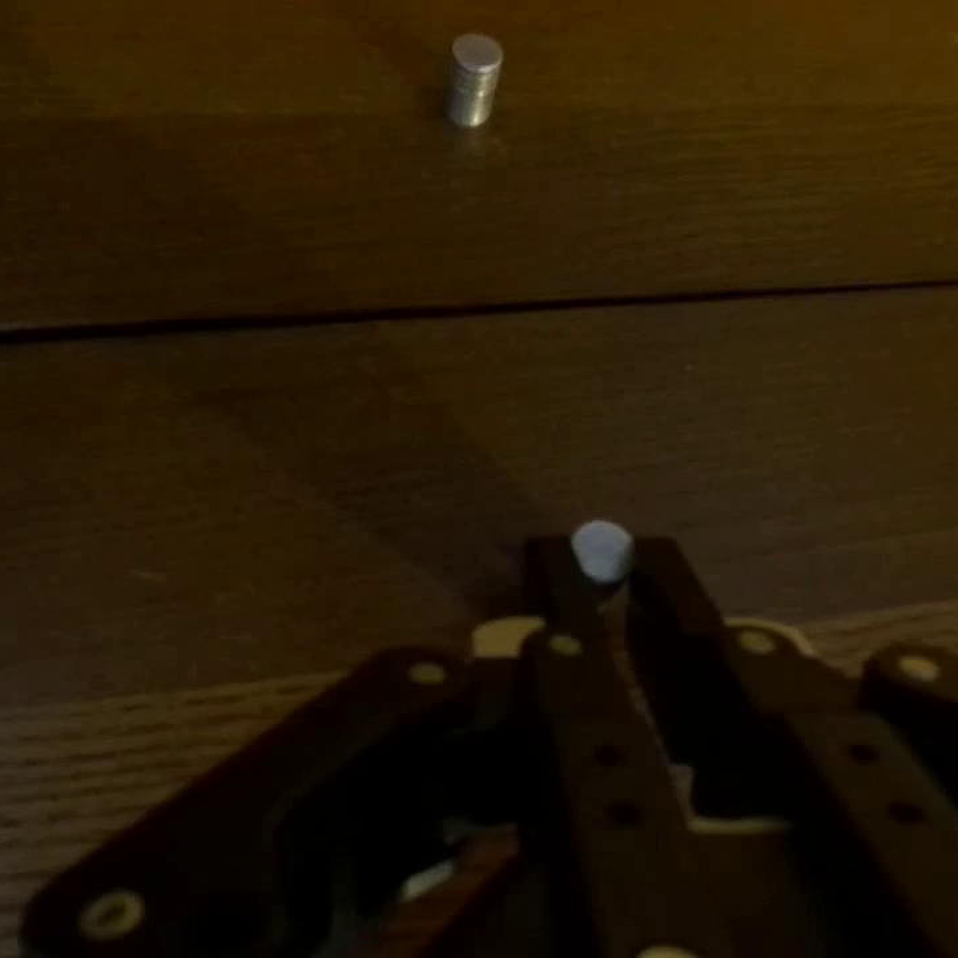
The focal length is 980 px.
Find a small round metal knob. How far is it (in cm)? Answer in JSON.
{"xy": [603, 546], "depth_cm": 16.7}
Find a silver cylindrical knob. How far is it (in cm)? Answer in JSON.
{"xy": [477, 84], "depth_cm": 21.6}
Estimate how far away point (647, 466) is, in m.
0.189
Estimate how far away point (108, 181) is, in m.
0.206
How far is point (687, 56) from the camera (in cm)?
24.2
